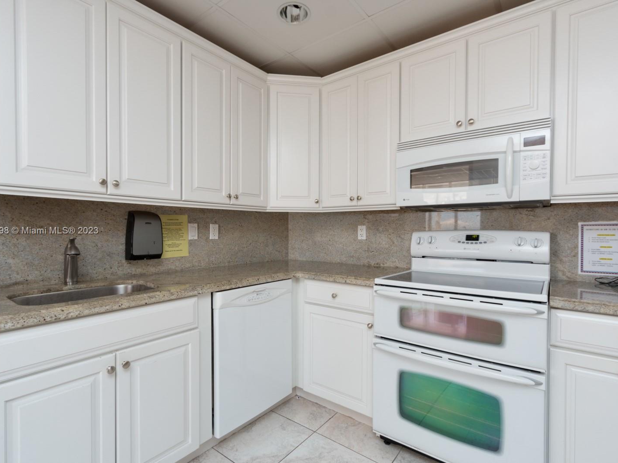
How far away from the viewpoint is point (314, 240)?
2.75 metres

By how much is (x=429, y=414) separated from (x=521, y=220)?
1205mm

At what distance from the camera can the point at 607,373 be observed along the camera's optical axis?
1225mm

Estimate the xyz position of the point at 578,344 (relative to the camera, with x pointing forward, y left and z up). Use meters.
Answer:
(1.28, -1.10, -0.46)

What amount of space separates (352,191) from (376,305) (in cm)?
82

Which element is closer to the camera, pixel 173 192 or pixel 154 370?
pixel 154 370

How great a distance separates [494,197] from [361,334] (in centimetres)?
106

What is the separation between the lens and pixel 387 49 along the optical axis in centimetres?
217

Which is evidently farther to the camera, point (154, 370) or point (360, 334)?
point (360, 334)

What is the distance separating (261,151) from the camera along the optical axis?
2.24 meters

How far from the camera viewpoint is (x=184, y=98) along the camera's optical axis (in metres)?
1.76

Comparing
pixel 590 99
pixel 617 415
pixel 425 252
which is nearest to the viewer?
pixel 617 415

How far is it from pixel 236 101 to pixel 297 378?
193 cm

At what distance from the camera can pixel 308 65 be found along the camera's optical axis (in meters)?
2.40

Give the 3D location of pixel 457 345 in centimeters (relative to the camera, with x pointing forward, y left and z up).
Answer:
(148, -70, -54)

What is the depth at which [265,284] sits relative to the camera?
1.90 m

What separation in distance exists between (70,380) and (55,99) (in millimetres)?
1123

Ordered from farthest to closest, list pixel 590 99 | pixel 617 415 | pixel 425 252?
1. pixel 425 252
2. pixel 590 99
3. pixel 617 415

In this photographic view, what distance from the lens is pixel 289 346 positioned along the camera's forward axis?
208 cm

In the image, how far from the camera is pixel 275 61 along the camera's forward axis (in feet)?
7.66

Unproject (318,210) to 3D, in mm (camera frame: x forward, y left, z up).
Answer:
(2331, -74, 156)

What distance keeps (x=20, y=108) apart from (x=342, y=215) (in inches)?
78.1

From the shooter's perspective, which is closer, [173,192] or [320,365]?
[173,192]
